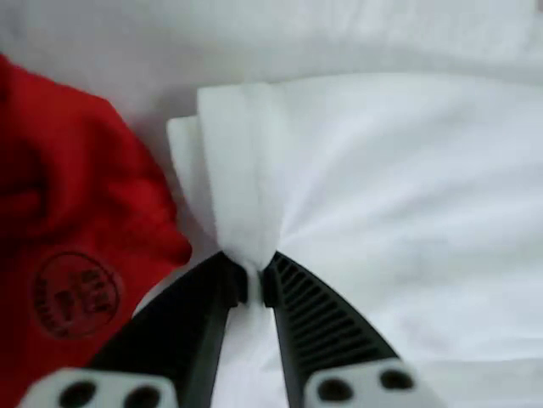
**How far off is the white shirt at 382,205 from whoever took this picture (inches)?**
5.8 in

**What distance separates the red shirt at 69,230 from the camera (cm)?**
11.0 cm

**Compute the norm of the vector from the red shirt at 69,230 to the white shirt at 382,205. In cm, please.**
10.7 cm

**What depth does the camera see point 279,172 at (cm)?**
13.5 cm

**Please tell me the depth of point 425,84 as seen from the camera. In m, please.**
0.127 m

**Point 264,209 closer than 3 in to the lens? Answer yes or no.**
No

